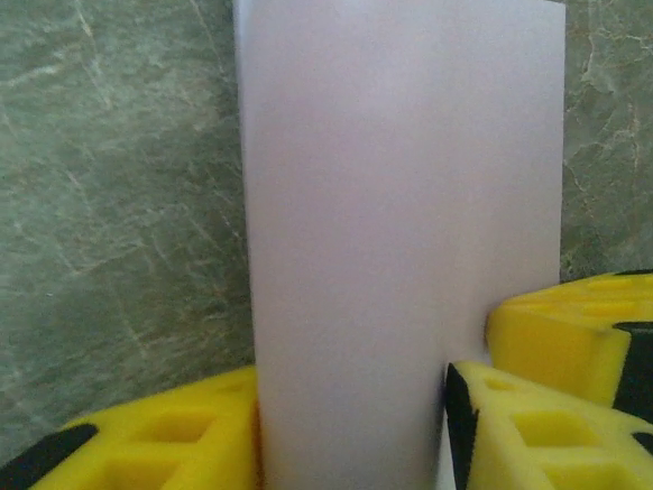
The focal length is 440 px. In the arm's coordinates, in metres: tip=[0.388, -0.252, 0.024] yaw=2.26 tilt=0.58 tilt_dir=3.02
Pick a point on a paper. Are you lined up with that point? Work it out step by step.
Paper: pixel (402, 74)
Going straight down, the gripper lands at: (359, 385)
Gap right in the picture ~ 0.006 m
Gap up in the picture ~ 0.062 m
Picture right, in the arm's axes = (cos(yaw), sin(yaw)) = (cos(2.26), sin(2.26)) = (-0.636, 0.772)
Picture up, in the arm's axes = (-sin(yaw), cos(yaw)) = (-0.772, -0.636)
Move = gap right * picture right + gap up * picture up = 0.006 * (-0.636, 0.772) + 0.062 * (-0.772, -0.636) = (-0.052, -0.035) m
Goal = tip + move = (0.388, -0.252) + (-0.052, -0.035) = (0.336, -0.287) m
Distance to move = sqrt((-0.052)**2 + (-0.035)**2) = 0.063 m
Lined up (within 0.02 m)? 0.063 >= 0.02, so no
